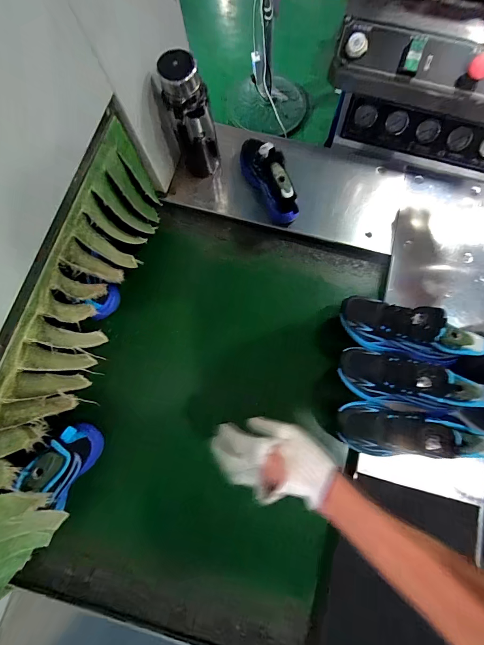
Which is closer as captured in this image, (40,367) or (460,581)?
(460,581)

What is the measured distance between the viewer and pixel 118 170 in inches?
21.40

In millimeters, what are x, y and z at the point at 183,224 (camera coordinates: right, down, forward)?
(-135, -234, 718)

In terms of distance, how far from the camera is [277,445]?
0.432 m

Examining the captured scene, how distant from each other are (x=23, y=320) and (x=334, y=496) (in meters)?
0.477

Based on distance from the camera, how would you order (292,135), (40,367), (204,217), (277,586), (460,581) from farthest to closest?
(292,135) → (204,217) → (277,586) → (40,367) → (460,581)

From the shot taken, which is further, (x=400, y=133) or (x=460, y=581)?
(x=400, y=133)

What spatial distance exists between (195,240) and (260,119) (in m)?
1.180

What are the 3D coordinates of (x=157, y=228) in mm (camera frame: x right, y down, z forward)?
(-187, -215, 696)

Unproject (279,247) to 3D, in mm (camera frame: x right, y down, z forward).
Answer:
(88, -175, 697)

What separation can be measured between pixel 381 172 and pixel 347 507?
27.13 inches

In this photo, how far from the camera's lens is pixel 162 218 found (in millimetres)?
711

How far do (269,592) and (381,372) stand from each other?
1.457ft

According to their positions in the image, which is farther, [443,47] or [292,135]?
[292,135]

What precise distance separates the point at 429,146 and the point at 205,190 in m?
0.584

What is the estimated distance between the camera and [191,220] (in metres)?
0.720

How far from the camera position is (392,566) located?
0.340 metres

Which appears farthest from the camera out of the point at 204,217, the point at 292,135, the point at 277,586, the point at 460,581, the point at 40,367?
the point at 292,135

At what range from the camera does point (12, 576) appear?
0.572 m

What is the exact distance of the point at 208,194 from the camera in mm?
719

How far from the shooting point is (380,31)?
55.5 cm

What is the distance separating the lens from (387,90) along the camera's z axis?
0.572 meters

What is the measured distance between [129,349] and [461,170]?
93.2 cm
